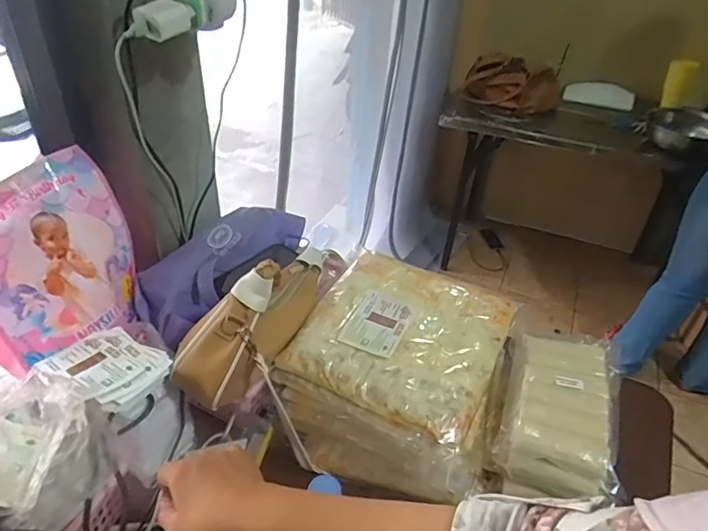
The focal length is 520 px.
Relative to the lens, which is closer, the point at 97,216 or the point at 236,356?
the point at 236,356

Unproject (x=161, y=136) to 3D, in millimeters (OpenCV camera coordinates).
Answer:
(-261, -175, 697)

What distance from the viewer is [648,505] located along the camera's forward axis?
302 mm

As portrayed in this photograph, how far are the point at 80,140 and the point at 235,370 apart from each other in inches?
14.36

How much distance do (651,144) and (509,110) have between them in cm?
49.3

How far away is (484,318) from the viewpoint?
70.2cm

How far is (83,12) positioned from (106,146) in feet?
0.55

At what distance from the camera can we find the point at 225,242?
0.79 metres

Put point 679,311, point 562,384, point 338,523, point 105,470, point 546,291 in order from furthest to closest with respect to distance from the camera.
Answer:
point 546,291, point 679,311, point 562,384, point 105,470, point 338,523

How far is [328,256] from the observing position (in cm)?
86.3

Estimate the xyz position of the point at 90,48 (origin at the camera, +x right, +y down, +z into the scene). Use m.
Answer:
(-0.309, -0.254, 0.604)

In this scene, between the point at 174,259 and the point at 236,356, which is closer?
the point at 236,356

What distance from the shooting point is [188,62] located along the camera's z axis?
71.5 cm

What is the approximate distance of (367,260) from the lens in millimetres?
778

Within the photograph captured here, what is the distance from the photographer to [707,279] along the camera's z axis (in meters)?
1.54

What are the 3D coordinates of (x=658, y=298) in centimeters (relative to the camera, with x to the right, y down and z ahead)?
(98.3, 10.7, 166.4)

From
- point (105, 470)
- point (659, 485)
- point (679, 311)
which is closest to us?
point (105, 470)

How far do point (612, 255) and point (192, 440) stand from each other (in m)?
2.36

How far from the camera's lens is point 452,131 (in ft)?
6.09

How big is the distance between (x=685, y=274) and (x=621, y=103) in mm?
827

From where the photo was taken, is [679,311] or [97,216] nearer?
[97,216]

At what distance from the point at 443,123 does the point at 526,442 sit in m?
1.45

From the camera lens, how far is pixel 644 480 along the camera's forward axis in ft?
2.41
